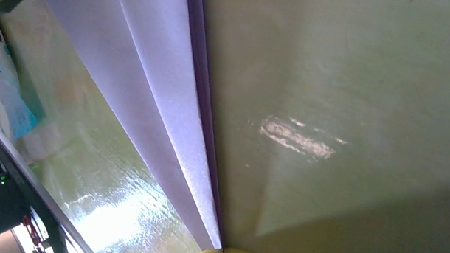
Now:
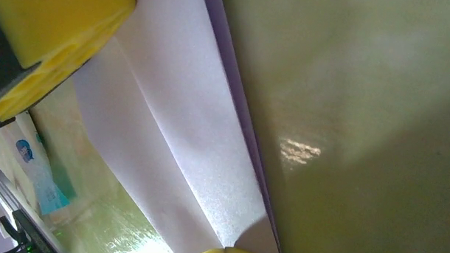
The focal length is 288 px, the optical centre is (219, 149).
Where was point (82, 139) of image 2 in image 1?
[50, 46]
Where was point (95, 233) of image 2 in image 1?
[65, 158]
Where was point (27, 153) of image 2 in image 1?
out of view
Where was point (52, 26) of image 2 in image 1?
out of view
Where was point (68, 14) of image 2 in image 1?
out of view
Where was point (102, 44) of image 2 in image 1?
out of view
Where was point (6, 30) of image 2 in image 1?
out of view
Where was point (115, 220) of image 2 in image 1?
[83, 141]
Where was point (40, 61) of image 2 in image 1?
out of view
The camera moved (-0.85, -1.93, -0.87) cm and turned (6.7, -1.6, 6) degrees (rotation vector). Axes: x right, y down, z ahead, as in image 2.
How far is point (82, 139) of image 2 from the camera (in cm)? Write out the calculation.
Same point in image 1: (50, 46)
Lens distortion: small
With the camera's turn undone = (50, 46) rotated by (-6.7, 1.6, -6) degrees = (58, 101)
Parallax in y = 101 - 139 = -38 px
Pixels from centre = 101 - 149 = -48 px
Depth = (focal length * move down - pixels from centre * move ahead) / parallax = (288 * (-1.93) - (-48) * (-0.87)) / (-38) = (-555.84 - 41.76) / (-38) = -597.6 / (-38) = 15.7 cm
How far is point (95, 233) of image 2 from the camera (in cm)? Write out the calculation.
Same point in image 1: (65, 158)
Lens distortion: small
With the camera's turn undone = (65, 158) rotated by (-6.7, 1.6, -6) degrees = (77, 207)
Parallax in y = 207 - 233 = -26 px
Pixels from centre = 207 - 149 = 58 px
Depth = (focal length * move down - pixels from centre * move ahead) / parallax = (288 * (-1.93) - 58 * (-0.87)) / (-26) = (-555.84 - (-50.46)) / (-26) = -505.38 / (-26) = 19.4 cm
